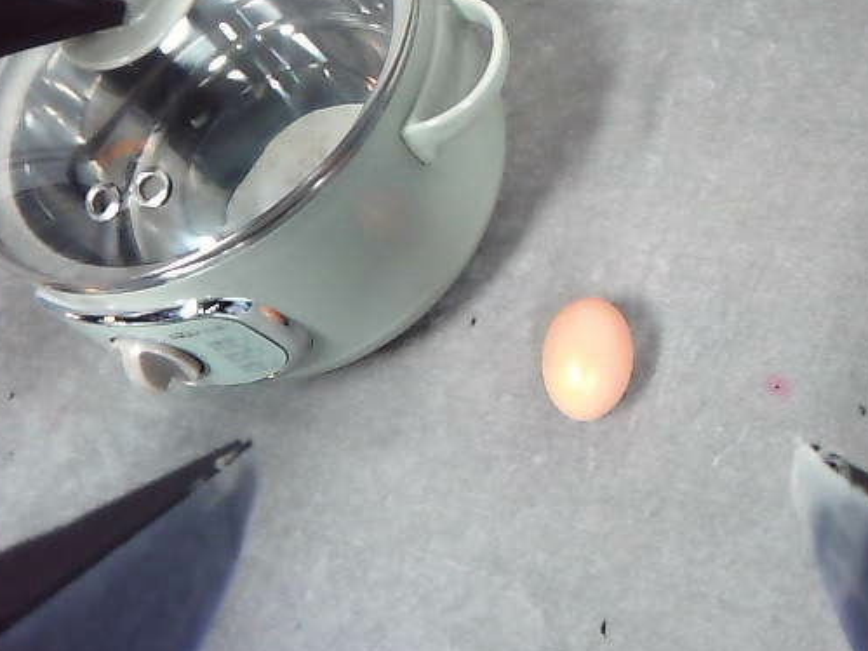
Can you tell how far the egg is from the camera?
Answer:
About 35.3cm.
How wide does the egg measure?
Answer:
About 4.3cm.
